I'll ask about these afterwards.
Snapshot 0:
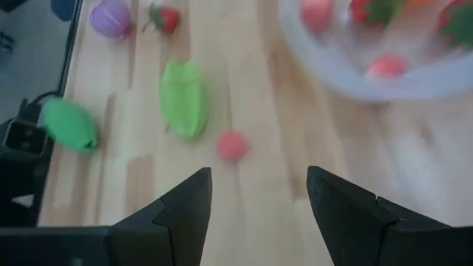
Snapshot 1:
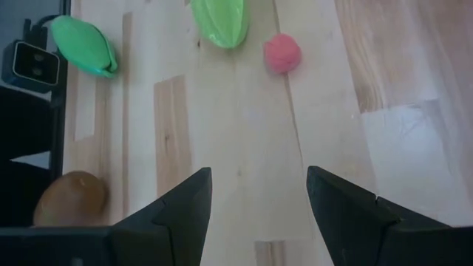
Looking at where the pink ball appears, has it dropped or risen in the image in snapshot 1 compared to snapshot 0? risen
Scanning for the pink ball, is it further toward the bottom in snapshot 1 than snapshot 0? no
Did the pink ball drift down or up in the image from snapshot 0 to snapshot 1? up
